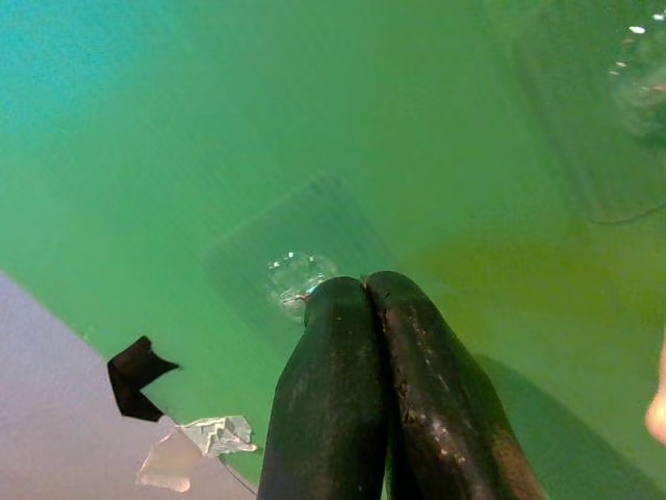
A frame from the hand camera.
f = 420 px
**Question:** Distance of the spot at pixel [341, 152] from the lens in centimetres?
**Answer:** 11.0

**Question:** Length of the straight line joining the spot at pixel [179, 84] and the spot at pixel [512, 203] in centimetres?
**Answer:** 9.2

**Question:** What's the depth of the spot at pixel [513, 288] in this frame in centimetres?
**Answer:** 12.2

**Question:** how much deeper in the frame is the spot at pixel [126, 411] than the spot at pixel [273, 320]
In centimetres, please.
**Answer:** 3.8

**Question:** Give the depth of the spot at pixel [179, 84] relative to the camera. In centimetres, please.
**Answer:** 10.8

